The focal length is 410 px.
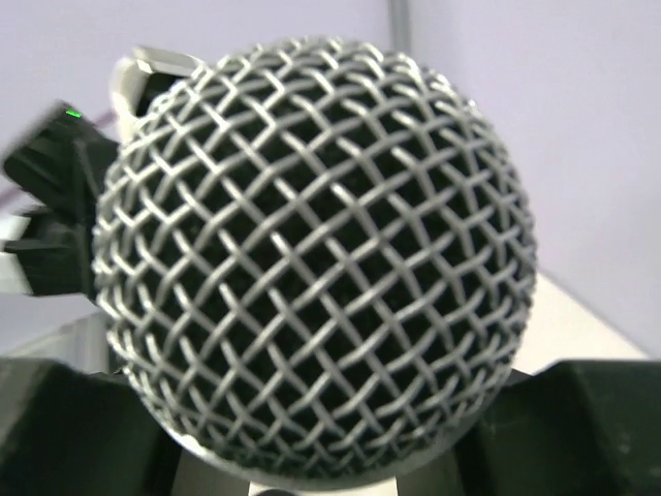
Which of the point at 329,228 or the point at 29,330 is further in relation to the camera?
the point at 29,330

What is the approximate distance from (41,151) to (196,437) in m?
0.296

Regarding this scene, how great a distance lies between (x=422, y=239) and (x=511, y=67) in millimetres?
602

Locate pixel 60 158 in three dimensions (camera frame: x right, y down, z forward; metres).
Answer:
(-0.191, -0.062, 0.281)

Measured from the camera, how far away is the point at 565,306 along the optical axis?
2.043 ft

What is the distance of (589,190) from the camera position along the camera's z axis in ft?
1.715

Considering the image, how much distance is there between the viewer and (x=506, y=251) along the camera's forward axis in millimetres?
61

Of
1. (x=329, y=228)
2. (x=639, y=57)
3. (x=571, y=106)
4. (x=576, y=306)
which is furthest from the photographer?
(x=576, y=306)

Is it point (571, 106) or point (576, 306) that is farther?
point (576, 306)

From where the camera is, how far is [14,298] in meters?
0.727

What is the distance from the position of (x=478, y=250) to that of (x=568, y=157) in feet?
1.860

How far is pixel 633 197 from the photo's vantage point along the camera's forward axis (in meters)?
0.470

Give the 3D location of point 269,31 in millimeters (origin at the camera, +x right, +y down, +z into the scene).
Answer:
(-102, -350, 651)

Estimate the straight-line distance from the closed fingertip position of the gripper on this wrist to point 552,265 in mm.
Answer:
614

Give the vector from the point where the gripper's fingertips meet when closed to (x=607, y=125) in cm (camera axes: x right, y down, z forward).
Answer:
(32.0, -15.8, 31.1)

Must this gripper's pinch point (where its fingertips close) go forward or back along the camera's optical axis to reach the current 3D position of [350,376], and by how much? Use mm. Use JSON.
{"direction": "back", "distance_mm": 94}

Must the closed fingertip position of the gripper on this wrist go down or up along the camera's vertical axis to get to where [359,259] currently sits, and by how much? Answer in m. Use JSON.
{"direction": "up", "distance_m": 0.016}

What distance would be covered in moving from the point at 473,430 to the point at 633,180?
1.753 feet

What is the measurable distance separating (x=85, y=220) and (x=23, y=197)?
0.535m

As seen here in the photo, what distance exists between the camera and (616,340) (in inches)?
22.35

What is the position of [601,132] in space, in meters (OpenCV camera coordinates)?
(0.318, -0.135, 0.472)

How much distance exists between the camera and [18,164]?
0.916 ft

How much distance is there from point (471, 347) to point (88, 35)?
687 mm

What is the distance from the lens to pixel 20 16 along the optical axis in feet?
1.693

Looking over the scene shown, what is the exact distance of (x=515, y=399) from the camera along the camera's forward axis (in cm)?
3.9

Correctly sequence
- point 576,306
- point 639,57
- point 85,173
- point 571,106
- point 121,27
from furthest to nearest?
point 576,306, point 121,27, point 571,106, point 639,57, point 85,173

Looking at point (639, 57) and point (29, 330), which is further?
point (29, 330)
